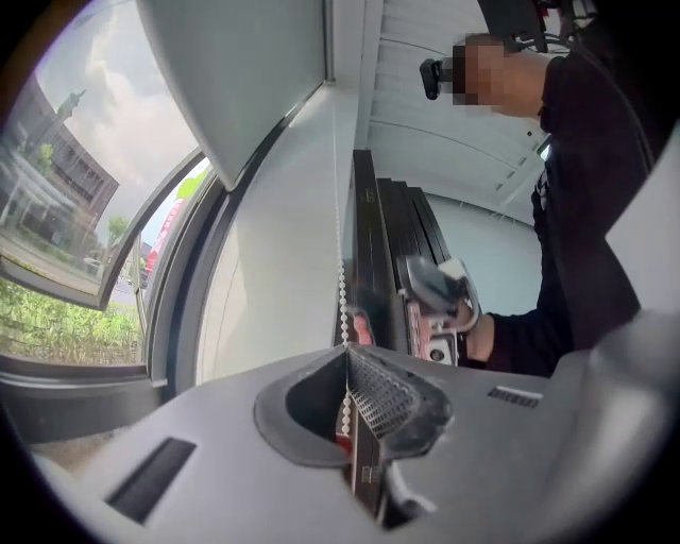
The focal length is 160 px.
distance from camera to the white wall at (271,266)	268 millimeters
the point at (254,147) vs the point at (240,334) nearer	The point at (240,334)
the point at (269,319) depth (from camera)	237 millimeters
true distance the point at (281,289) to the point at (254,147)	382 millimeters
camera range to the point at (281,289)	254 millimeters
